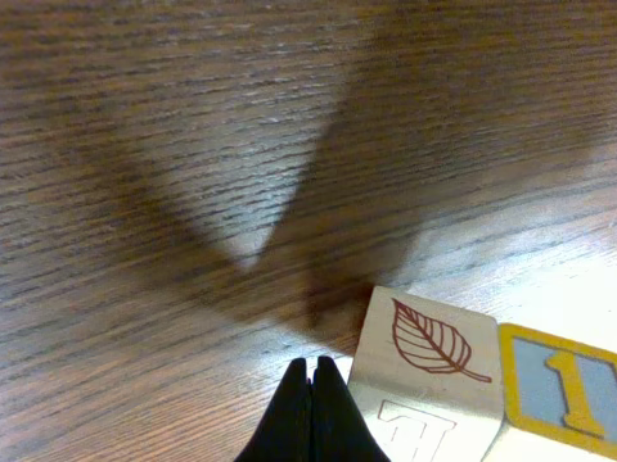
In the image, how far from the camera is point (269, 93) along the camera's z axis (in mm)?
68

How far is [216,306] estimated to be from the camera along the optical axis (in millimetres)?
88

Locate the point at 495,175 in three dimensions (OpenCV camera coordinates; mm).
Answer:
(48, -14, 107)

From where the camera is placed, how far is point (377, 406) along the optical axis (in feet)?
0.283

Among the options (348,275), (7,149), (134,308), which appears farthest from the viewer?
(348,275)

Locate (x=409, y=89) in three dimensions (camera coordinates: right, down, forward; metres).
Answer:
(0.020, -0.027, 0.080)

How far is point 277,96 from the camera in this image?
0.227ft

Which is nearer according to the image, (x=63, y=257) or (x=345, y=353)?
(x=63, y=257)

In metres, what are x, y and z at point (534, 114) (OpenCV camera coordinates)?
(0.056, -0.029, 0.101)

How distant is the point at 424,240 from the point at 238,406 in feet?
0.214

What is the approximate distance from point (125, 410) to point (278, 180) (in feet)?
0.202

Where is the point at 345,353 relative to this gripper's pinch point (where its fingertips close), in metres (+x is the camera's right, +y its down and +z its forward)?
(0.009, 0.001, 0.024)

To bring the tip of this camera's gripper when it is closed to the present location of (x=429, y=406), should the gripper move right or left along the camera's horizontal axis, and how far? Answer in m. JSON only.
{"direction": "right", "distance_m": 0.023}

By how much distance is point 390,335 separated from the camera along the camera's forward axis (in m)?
0.094

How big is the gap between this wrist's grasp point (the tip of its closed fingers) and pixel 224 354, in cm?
2.1

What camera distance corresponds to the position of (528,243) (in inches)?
5.27

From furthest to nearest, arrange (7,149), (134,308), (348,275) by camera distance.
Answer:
(348,275) > (134,308) > (7,149)

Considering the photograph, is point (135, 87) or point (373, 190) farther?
point (373, 190)

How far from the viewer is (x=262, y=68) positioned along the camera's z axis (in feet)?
0.215

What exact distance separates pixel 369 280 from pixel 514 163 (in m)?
0.049

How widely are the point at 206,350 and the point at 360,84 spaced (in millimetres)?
65

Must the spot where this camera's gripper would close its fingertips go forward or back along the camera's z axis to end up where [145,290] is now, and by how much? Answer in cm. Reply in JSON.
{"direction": "back", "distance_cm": 1.7}

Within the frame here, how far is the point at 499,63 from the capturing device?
8.7 centimetres

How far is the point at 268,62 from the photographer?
0.215 ft

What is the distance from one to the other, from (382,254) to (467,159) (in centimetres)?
3.0
